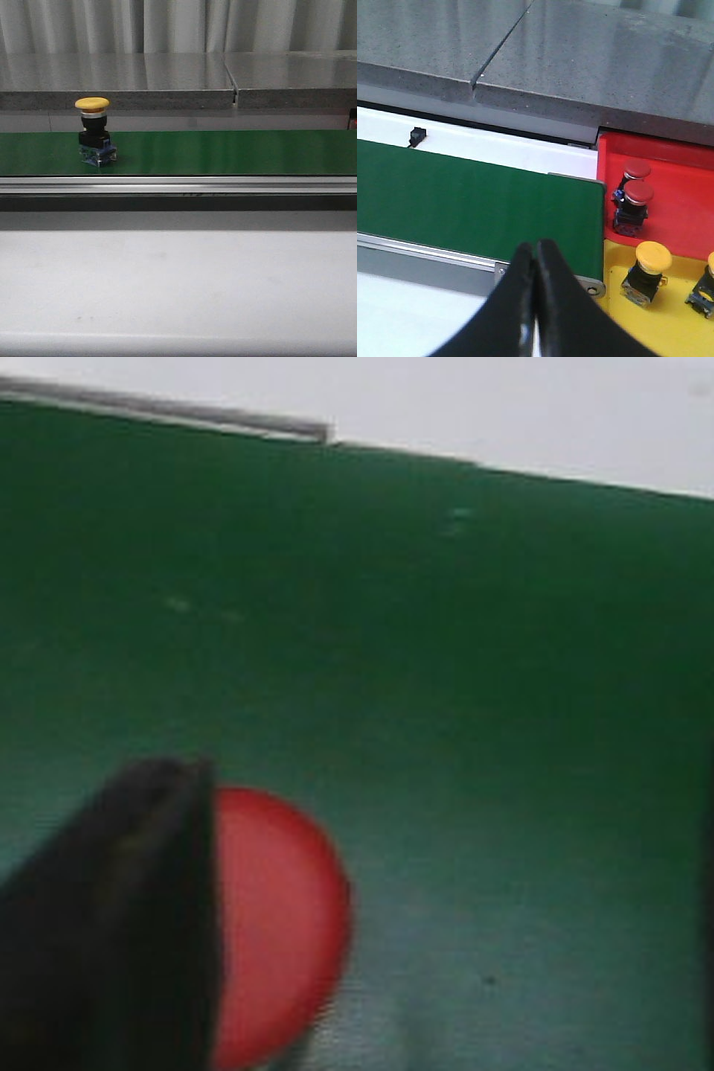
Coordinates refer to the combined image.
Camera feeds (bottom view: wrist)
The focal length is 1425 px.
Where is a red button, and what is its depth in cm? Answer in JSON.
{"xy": [281, 924], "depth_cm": 21.8}
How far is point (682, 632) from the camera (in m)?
0.297
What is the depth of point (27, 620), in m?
0.283
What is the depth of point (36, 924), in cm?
8.7
